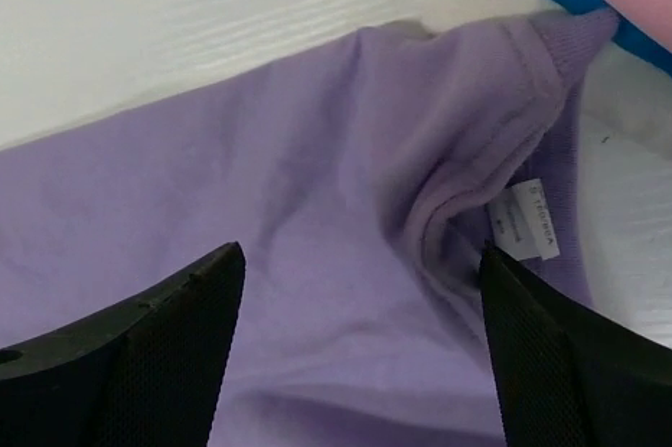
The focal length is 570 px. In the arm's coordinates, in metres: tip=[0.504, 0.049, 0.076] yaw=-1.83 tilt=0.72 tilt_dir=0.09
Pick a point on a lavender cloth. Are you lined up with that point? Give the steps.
Lavender cloth: pixel (351, 159)
Spot straight below the gripper: (378, 240)
Error right in the picture ~ -0.020 m
Error up in the picture ~ 0.018 m
Picture right, in the arm's axes = (cos(yaw), sin(yaw)) = (cos(-1.83), sin(-1.83)) = (-0.256, -0.967)
Picture up, in the arm's axes = (-sin(yaw), cos(yaw)) = (0.967, -0.256)
Move = error right * picture right + error up * picture up = -0.020 * (-0.256, -0.967) + 0.018 * (0.967, -0.256) = (0.023, 0.015) m
New position = tip + move = (0.504, 0.049) + (0.023, 0.015) = (0.527, 0.064) m
Length of the move = sqrt(0.023**2 + 0.015**2) = 0.027 m
Lined up (within 0.02 m)? 0.027 >= 0.02, so no
